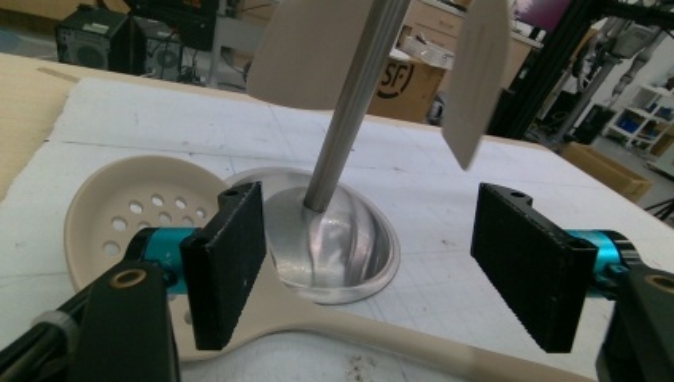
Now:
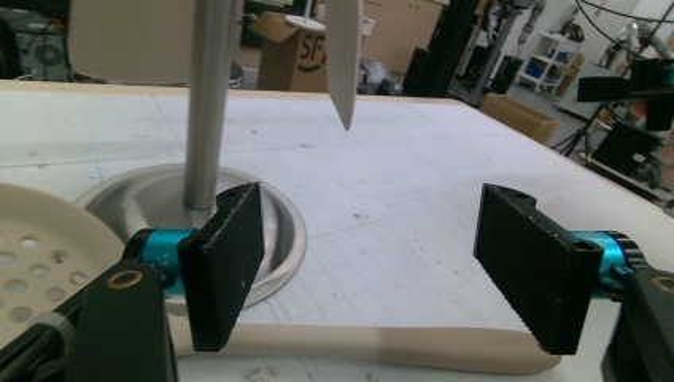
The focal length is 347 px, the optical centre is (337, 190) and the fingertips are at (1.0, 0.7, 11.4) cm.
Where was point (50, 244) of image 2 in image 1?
[197, 206]
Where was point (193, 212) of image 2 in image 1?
[310, 212]
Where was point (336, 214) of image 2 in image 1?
[425, 236]
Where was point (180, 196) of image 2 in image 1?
[297, 196]
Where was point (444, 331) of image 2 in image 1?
[530, 365]
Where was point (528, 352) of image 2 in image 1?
out of view
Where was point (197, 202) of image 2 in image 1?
[315, 204]
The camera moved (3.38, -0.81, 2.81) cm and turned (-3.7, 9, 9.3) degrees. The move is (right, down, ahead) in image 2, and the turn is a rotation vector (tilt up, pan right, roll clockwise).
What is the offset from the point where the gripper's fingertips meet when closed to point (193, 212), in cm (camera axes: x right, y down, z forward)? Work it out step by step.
In image 1: (310, 212)
Lens distortion: small
Without the rotation = (310, 212) rotated by (3.7, -9, -9.3) degrees = (257, 199)
Parallax in x = 257 - 193 = 64 px
Pixels from centre = 257 - 337 = -80 px
Depth = (focal length · move right - pixels from centre · move ahead) / parallax = (347 · 3.38 - (-80) · 2.81) / 64 = (1172.86 - (-224.8)) / 64 = 1397.66 / 64 = 21.8 cm
Right of the camera = (x - centre x) · depth / focal length = (193 - 337) · 21.8 / 347 = -9.0 cm
Down from the camera = (y - centre y) · depth / focal length = (212 - 190) · 21.8 / 347 = 1.4 cm
From the fingertips = (right, down, depth) - fingertips = (-9.0, 1.4, 21.8) - (1.0, 0.7, 11.4) = (-10.0, 0.7, 10.4) cm
Would the fingertips close on that exact spot? no
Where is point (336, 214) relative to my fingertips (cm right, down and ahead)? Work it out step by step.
In image 1: (425, 236)
Lens distortion: small
Without the rotation = (425, 236) rotated by (3.7, -9, -9.3) degrees = (373, 202)
Parallax in x = 373 - 336 = 37 px
Pixels from centre = 373 - 337 = 36 px
Depth = (focal length · move right - pixels from centre · move ahead) / parallax = (347 · 3.38 - 36 · 2.81) / 37 = (1172.86 - 101.16) / 37 = 1071.7 / 37 = 29.0 cm
Right of the camera = (x - centre x) · depth / focal length = (336 - 337) · 29.0 / 347 = -0.1 cm
Down from the camera = (y - centre y) · depth / focal length = (214 - 190) · 29.0 / 347 = 2.0 cm
From the fingertips = (right, down, depth) - fingertips = (-0.1, 2.0, 29.0) - (1.0, 0.7, 11.4) = (-1.1, 1.3, 17.6) cm
Would the fingertips close on that exact spot? no
